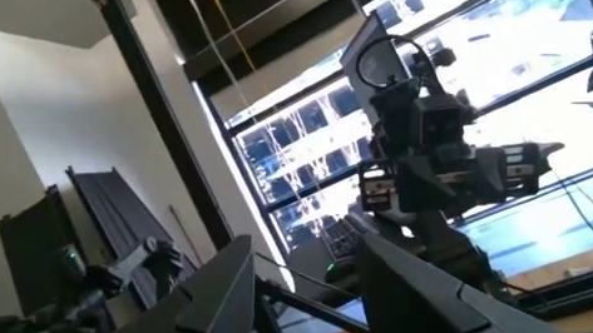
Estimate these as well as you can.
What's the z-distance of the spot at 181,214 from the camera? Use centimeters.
382.9cm
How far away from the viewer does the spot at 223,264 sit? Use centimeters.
8.2cm
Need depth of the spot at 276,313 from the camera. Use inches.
29.8in
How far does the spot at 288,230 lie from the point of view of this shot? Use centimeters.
383.2cm
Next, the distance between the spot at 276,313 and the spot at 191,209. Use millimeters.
3271mm
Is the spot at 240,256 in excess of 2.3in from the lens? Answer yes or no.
yes
